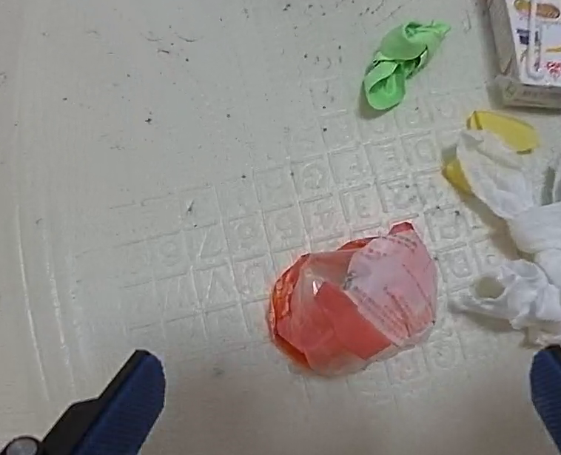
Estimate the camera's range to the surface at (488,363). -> 24.3 cm.
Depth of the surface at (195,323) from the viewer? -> 25.8 cm.
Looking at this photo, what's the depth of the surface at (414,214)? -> 26.6 cm.
